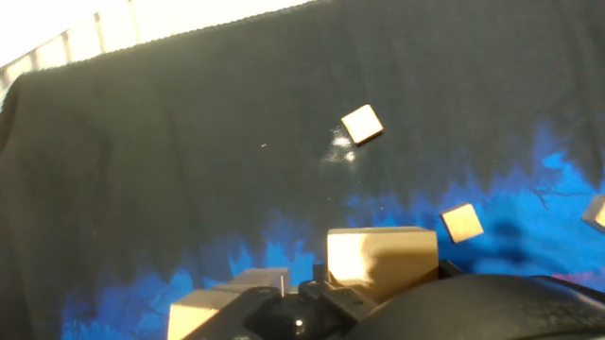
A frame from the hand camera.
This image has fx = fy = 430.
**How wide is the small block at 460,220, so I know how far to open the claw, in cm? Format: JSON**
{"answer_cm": 3.1}

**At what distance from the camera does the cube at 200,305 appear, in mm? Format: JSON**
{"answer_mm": 292}

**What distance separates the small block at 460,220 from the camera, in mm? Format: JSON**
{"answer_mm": 425}

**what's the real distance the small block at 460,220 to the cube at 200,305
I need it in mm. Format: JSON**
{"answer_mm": 264}

